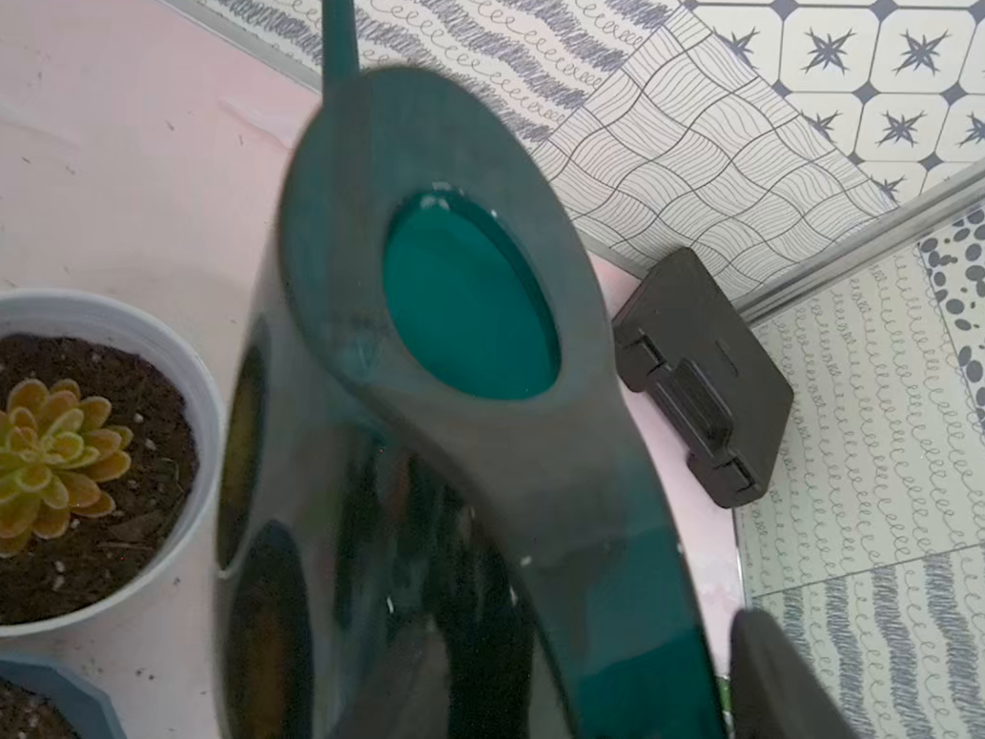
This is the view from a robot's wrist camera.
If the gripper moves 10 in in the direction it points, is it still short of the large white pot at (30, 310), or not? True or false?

false

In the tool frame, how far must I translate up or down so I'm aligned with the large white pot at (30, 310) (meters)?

down: 0.048 m

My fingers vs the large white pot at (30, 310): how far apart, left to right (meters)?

left: 0.244 m

